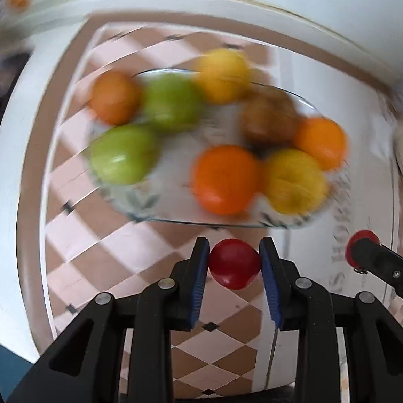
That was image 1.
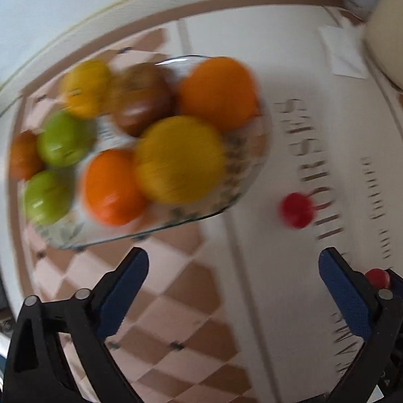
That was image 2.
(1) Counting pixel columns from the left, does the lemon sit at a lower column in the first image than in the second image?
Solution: No.
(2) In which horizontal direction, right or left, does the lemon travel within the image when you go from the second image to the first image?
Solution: Right.
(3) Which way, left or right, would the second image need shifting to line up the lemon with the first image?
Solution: Right.
